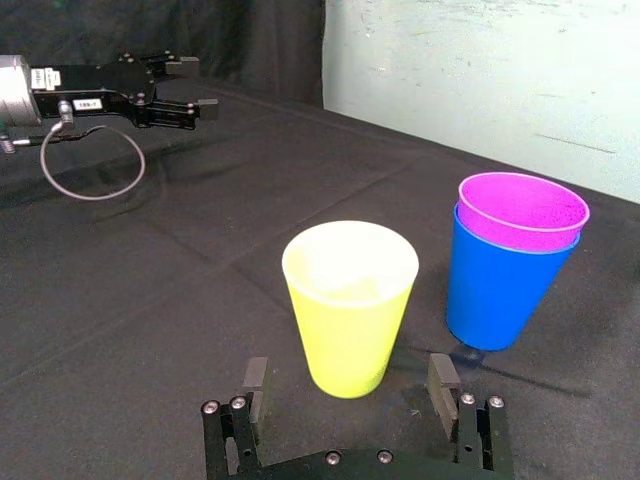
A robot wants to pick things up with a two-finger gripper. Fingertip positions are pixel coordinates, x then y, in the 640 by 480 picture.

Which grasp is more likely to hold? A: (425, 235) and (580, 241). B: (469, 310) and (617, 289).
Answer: A

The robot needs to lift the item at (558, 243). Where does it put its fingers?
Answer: [[432, 224], [591, 267]]

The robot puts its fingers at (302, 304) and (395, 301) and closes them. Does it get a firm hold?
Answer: No

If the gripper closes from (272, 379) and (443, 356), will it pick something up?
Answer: No

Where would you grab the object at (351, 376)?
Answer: [[266, 299], [432, 307]]

